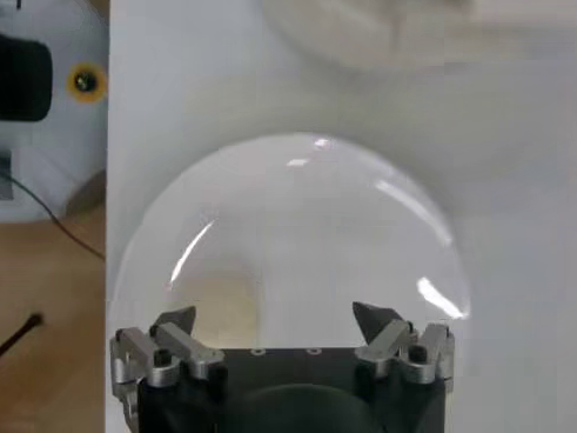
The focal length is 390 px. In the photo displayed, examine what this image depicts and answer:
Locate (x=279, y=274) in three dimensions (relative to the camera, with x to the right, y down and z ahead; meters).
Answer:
(-0.009, 0.053, 0.352)

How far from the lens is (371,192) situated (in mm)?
355

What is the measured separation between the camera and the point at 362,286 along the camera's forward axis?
0.363 m

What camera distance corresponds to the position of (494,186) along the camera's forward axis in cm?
39.3

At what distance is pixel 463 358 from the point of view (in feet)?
1.215

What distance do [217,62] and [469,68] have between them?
0.799 feet

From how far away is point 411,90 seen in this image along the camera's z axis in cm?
38.2

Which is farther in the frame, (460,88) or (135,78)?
(460,88)

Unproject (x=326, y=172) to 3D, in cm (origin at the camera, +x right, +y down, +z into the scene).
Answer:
(3.3, -3.9, 34.9)

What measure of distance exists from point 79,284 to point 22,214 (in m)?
0.274

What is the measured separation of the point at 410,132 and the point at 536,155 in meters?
0.132

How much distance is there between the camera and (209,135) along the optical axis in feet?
1.148

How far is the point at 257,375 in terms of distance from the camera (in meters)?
0.149

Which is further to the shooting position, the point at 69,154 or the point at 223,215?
the point at 69,154

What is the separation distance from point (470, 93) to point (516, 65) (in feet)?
0.185

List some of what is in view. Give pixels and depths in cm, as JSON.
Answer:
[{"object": "cream baozi", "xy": [220, 308], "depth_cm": 34.2}]

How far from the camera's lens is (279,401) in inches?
5.19

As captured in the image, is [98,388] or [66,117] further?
[98,388]
